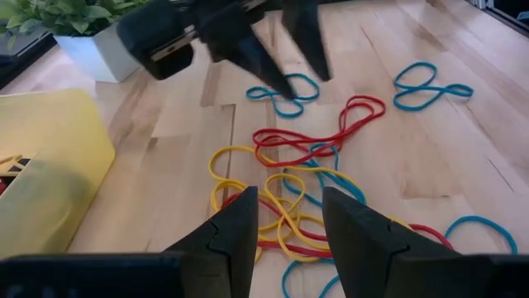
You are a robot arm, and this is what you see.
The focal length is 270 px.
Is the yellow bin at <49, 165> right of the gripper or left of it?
left
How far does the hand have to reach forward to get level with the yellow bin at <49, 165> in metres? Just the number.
0.069
